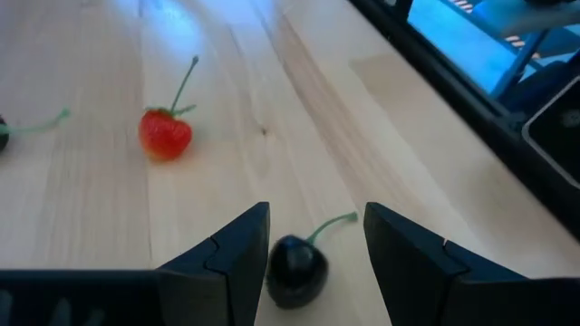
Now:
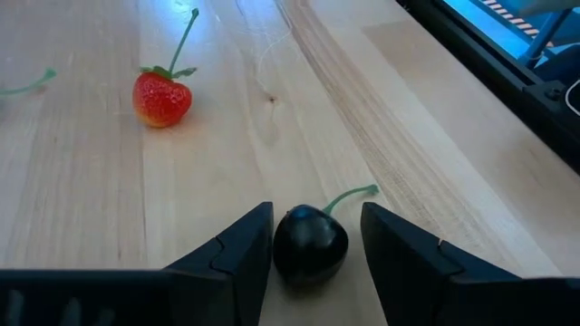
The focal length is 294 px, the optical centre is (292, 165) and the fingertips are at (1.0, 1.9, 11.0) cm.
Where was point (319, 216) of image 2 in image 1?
[303, 246]
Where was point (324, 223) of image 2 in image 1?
[308, 251]
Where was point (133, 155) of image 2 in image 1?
[140, 186]
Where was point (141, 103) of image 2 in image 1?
[146, 140]
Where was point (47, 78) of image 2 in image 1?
[61, 118]
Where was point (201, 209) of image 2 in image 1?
[201, 235]
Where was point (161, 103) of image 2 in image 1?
[164, 140]
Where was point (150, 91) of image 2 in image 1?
[154, 129]
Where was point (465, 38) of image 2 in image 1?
[441, 71]
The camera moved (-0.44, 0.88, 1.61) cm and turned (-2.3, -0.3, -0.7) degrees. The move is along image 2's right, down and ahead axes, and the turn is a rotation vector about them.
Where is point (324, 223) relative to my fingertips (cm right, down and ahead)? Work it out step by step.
Match in image 1: (308, 251)
Lens distortion: small
Without the rotation = (308, 251) rotated by (2.3, 0.3, 0.7) degrees = (308, 239)
Shift in x = 308 − 324 = -16 px
Pixels from centre = 308 − 292 = 16 px
Depth = (focal length × move right − pixels from centre × move ahead) / shift = (294 × (-0.44) − 16 × 1.61) / (-16) = (-129.36 − 25.76) / (-16) = -155.12 / (-16) = 9.7 cm
Right of the camera = (x − centre x) × depth / focal length = (324 − 292) × 9.7 / 294 = 1.1 cm
Down from the camera = (y − centre y) × depth / focal length = (223 − 165) × 9.7 / 294 = 1.9 cm
Offset = (right, down, depth) − fingertips = (1.1, 1.9, 9.7) − (1.0, 1.9, 11.0) = (0.1, 0.0, -1.3) cm
Is that point where the fingertips would close? yes
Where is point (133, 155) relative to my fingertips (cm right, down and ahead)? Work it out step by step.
Match in image 1: (140, 186)
Lens distortion: small
Without the rotation = (140, 186) rotated by (2.3, 0.3, 0.7) degrees = (142, 172)
Shift in y = 172 − 155 = 17 px
Pixels from centre = 172 − 165 = 7 px
Depth = (focal length × move down − pixels from centre × move ahead) / shift = (294 × 0.88 − 7 × 1.61) / 17 = (258.72 − 11.27) / 17 = 247.45 / 17 = 14.6 cm
Right of the camera = (x − centre x) × depth / focal length = (133 − 292) × 14.6 / 294 = -7.9 cm
Down from the camera = (y − centre y) × depth / focal length = (155 − 165) × 14.6 / 294 = -0.5 cm
Offset = (right, down, depth) − fingertips = (-7.9, -0.5, 14.6) − (1.0, 1.9, 11.0) = (-8.9, -2.4, 3.6) cm
Is that point where the fingertips would close? no
